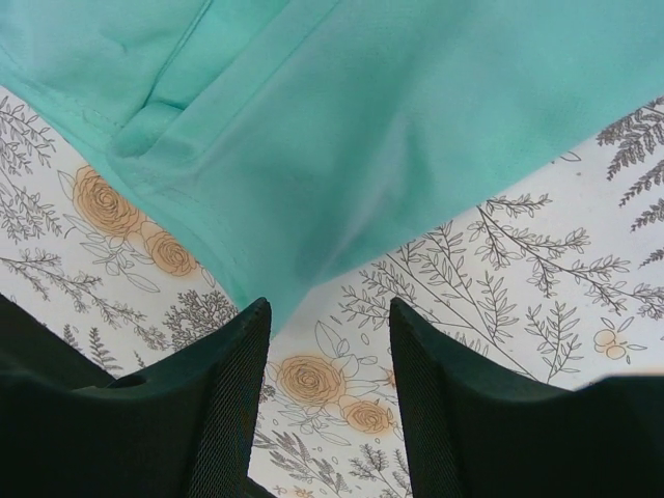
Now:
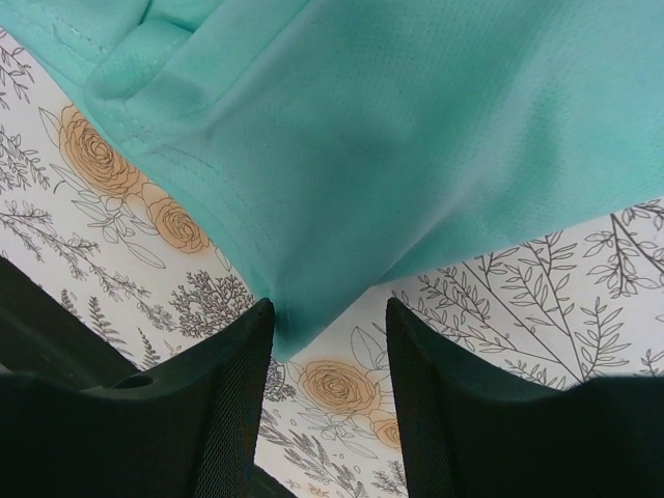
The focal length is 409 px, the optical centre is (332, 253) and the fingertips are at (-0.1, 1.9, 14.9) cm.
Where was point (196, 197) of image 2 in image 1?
[187, 226]
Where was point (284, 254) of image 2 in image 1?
[256, 265]
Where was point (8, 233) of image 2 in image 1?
[19, 279]
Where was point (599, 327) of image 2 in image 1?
[492, 294]
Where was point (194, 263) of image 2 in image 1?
[184, 284]
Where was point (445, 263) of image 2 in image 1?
[375, 257]
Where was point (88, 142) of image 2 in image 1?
[97, 194]
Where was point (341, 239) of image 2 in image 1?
[296, 244]
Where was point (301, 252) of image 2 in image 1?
[268, 259]
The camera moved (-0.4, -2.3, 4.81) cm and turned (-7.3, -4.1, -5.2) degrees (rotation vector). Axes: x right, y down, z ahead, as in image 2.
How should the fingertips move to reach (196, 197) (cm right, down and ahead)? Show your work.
Same point in image 1: (187, 226)
Lens distortion: small
Without the rotation = (187, 226) rotated by (7.3, 4.1, 5.2) degrees = (222, 162)
Parallax in y = 162 − 197 = -35 px
Pixels from centre = 162 − 253 = -91 px
Depth = (focal length × move down − pixels from centre × move ahead) ÷ parallax = (409 × (-2.3) − (-91) × 4.81) ÷ (-35) = (-940.7 − (-437.71)) ÷ (-35) = -502.99 ÷ (-35) = 14.4 cm
Right of the camera = (x − centre x) × depth ÷ focal length = (196 − 332) × 14.4 ÷ 409 = -4.8 cm
Down from the camera = (y − centre y) × depth ÷ focal length = (197 − 253) × 14.4 ÷ 409 = -2.0 cm
From the fingertips = (right, down, depth) − fingertips = (-4.8, -2.0, 14.4) − (-0.1, 1.9, 14.9) = (-4.7, -3.9, -0.5) cm
Would closing now pinch that exact spot? no
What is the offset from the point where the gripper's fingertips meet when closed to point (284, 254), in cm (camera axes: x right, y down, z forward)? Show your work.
Same point in image 1: (256, 265)
Lens distortion: small
Without the rotation = (256, 265) rotated by (7.3, 4.1, 5.2) degrees = (287, 207)
Parallax in y = 207 − 254 = -47 px
Pixels from centre = 207 − 253 = -46 px
Depth = (focal length × move down − pixels from centre × move ahead) ÷ parallax = (409 × (-2.3) − (-46) × 4.81) ÷ (-47) = (-940.7 − (-221.26)) ÷ (-47) = -719.44 ÷ (-47) = 15.3 cm
Right of the camera = (x − centre x) × depth ÷ focal length = (284 − 332) × 15.3 ÷ 409 = -1.8 cm
Down from the camera = (y − centre y) × depth ÷ focal length = (254 − 253) × 15.3 ÷ 409 = 0.0 cm
From the fingertips = (right, down, depth) − fingertips = (-1.8, 0.0, 15.3) − (-0.1, 1.9, 14.9) = (-1.7, -1.9, 0.4) cm
Would closing now pinch that exact spot? no
